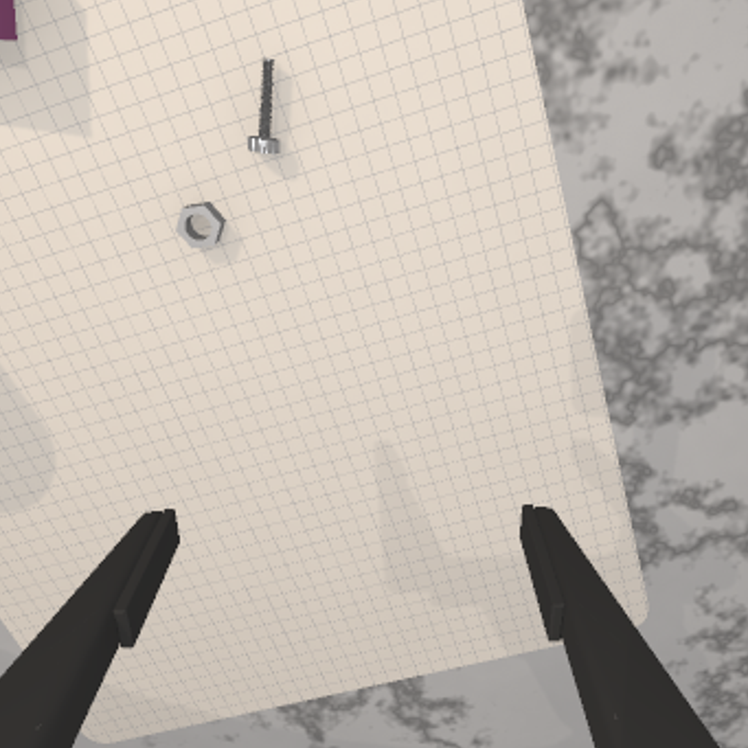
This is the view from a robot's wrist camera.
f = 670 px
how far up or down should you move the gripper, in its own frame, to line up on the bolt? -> Up by 80 mm.
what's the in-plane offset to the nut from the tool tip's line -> Left by 87 mm and up by 22 mm.
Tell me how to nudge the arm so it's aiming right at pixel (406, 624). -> Right by 19 mm and down by 233 mm.
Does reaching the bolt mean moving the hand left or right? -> Left.
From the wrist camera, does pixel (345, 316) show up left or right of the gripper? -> Left.
